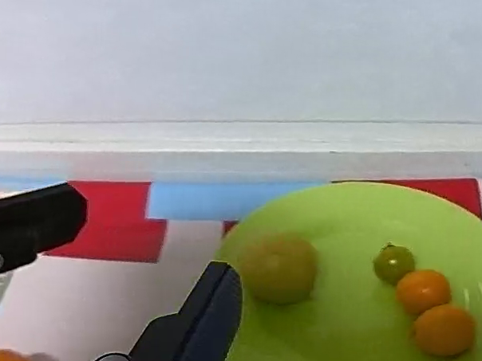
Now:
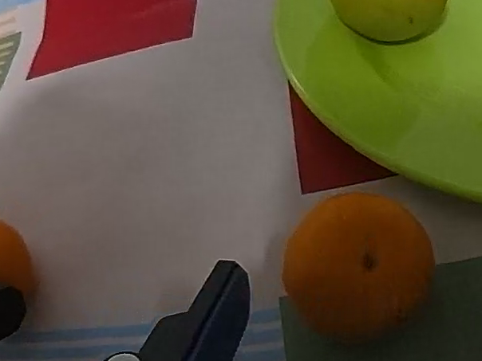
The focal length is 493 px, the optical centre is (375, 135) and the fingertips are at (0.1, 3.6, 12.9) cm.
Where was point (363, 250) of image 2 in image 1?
out of view
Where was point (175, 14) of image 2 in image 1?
[149, 240]
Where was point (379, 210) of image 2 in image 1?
out of view
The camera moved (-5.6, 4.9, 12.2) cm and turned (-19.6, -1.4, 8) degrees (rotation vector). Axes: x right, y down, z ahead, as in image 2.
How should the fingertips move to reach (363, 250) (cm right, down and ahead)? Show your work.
Match in image 1: out of view, so can't triangulate
Depth: about 12.1 cm
Right of the camera = (x - centre x) * depth / focal length = (363 - 375) * 12.1 / 493 = -0.3 cm
Down from the camera = (y - centre y) * depth / focal length = (250 - 135) * 12.1 / 493 = 2.8 cm
Offset = (right, down, depth) - fingertips = (-0.3, 2.8, 12.1) - (0.1, 3.6, 12.9) = (-0.4, -0.8, -0.8) cm
Would closing now pinch that exact spot? yes
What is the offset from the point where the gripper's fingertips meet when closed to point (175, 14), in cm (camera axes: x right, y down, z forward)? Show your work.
Match in image 1: (149, 240)
Lens distortion: too large to triangulate
Depth: about 24.5 cm
Right of the camera: about -10.8 cm
Down from the camera: about -6.5 cm
Offset = (right, down, depth) - fingertips = (-10.8, -6.5, 24.5) - (0.1, 3.6, 12.9) = (-10.9, -10.1, 11.6) cm
Would closing now pinch that exact spot? no
